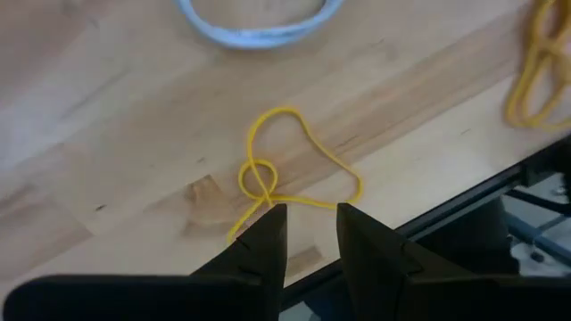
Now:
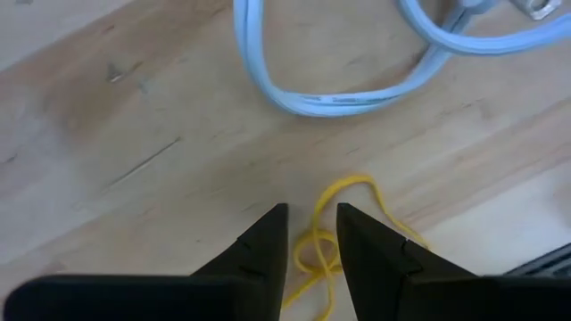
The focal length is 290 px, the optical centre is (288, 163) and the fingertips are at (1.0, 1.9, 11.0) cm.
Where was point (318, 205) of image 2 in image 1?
[249, 134]
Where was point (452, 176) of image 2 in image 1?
[370, 110]
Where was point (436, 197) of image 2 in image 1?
[359, 130]
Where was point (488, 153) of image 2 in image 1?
[398, 90]
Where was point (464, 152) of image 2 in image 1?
[376, 88]
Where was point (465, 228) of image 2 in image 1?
[392, 159]
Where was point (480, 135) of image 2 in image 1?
[388, 73]
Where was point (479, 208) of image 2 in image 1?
[400, 141]
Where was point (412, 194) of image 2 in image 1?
[336, 126]
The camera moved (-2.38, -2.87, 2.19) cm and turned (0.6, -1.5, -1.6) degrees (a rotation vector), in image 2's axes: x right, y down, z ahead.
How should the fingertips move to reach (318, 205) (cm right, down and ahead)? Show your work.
Match in image 1: (249, 134)
Lens distortion: small
With the camera's turn undone = (249, 134) rotated by (-0.6, 1.5, 1.6) degrees = (258, 136)
Shift in y = 136 - 205 = -69 px
Pixels from centre = 136 - 163 = -27 px
Depth = (focal length · move down - pixels from centre · move ahead) / shift = (290 · (-2.87) - (-27) · 2.19) / (-69) = (-832.3 - (-59.13)) / (-69) = -773.17 / (-69) = 11.2 cm
Right of the camera = (x - centre x) · depth / focal length = (318 - 288) · 11.2 / 290 = 1.2 cm
Down from the camera = (y - centre y) · depth / focal length = (205 - 163) · 11.2 / 290 = 1.6 cm
Offset = (right, down, depth) - fingertips = (1.2, 1.6, 11.2) - (1.0, 1.9, 11.0) = (0.2, -0.3, 0.2) cm
If I closed now, would that point be between the fingertips? yes
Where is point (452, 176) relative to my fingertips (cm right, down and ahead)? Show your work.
Match in image 1: (370, 110)
Lens distortion: small
With the camera's turn undone = (370, 110) rotated by (-0.6, 1.5, 1.6) degrees = (380, 115)
Shift in x = 380 - 452 = -72 px
Pixels from centre = 380 - 288 = 92 px
Depth = (focal length · move right - pixels from centre · move ahead) / shift = (290 · (-2.38) - 92 · 2.19) / (-72) = (-690.2 - 201.48) / (-72) = -891.68 / (-72) = 12.4 cm
Right of the camera = (x - centre x) · depth / focal length = (452 - 288) · 12.4 / 290 = 7.0 cm
Down from the camera = (y - centre y) · depth / focal length = (176 - 163) · 12.4 / 290 = 0.6 cm
Offset = (right, down, depth) - fingertips = (7.0, 0.6, 12.4) - (1.0, 1.9, 11.0) = (6.0, -1.3, 1.4) cm
If I closed now, would that point be between the fingertips? no
